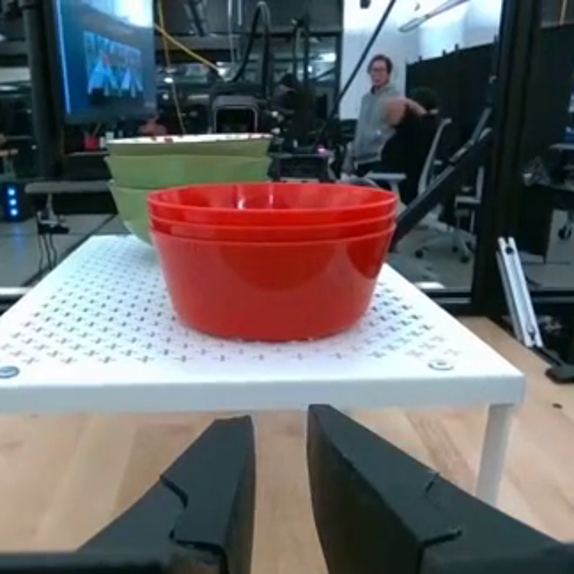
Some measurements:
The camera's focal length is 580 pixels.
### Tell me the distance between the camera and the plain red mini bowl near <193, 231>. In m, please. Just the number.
0.251

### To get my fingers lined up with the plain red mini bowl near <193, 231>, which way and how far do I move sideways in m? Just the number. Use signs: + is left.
0.022

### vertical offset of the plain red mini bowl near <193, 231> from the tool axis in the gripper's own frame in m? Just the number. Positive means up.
0.008

